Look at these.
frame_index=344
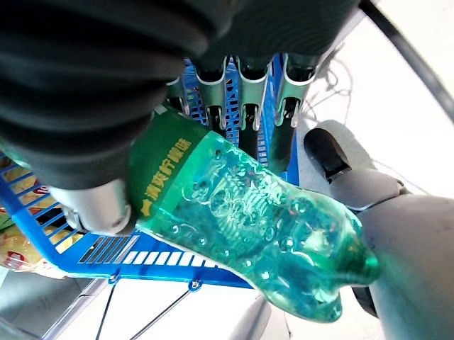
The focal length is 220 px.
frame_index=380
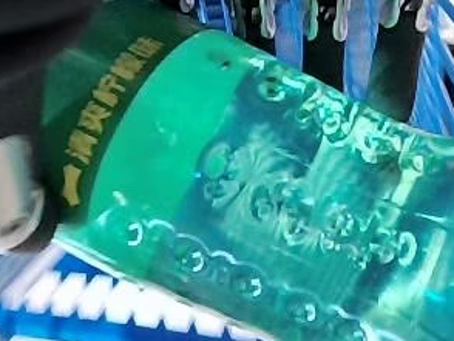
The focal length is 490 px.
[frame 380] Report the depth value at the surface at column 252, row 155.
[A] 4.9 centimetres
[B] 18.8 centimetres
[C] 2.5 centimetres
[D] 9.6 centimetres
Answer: [D] 9.6 centimetres
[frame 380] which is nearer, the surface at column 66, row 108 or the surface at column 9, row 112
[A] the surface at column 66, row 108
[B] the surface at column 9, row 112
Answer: [B] the surface at column 9, row 112
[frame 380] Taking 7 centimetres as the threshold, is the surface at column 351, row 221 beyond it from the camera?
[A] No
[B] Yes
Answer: [B] Yes
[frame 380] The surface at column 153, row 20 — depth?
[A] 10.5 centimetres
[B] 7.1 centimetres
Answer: [A] 10.5 centimetres
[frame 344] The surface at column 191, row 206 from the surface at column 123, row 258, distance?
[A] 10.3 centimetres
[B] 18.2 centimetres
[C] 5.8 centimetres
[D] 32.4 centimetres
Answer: [D] 32.4 centimetres
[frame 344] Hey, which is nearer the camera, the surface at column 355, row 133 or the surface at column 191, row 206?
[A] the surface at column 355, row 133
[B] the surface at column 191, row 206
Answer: [B] the surface at column 191, row 206
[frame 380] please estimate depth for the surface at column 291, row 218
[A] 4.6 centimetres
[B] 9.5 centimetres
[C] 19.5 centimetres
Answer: [B] 9.5 centimetres
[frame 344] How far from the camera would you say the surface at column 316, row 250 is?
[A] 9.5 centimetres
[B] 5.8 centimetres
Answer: [A] 9.5 centimetres
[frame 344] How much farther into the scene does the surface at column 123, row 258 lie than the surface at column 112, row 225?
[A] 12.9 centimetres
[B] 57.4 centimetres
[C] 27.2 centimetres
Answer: [C] 27.2 centimetres
